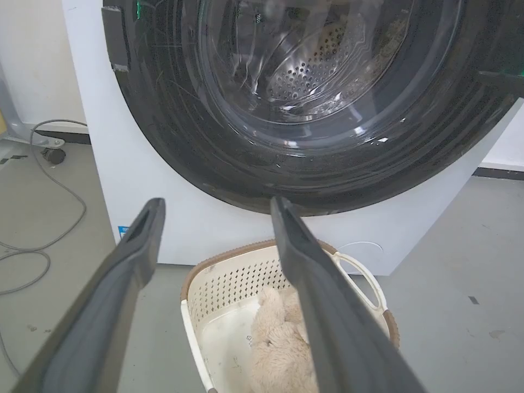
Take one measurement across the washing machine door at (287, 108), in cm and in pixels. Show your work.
Real span: about 48.4 cm
Endpoints: (129, 108), (510, 108)
Span in the image = 510 - 129 = 381 px
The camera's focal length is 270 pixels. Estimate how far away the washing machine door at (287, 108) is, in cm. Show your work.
Distance = focal length * real span / span in the image = 270 * 48.4 / 381 = 34.3 cm
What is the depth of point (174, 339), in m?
0.520
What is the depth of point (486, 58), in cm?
30.4
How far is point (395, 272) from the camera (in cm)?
67.5
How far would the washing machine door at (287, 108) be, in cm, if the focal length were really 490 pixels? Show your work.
Distance = focal length * real span / span in the image = 490 * 48.4 / 381 = 62.2 cm
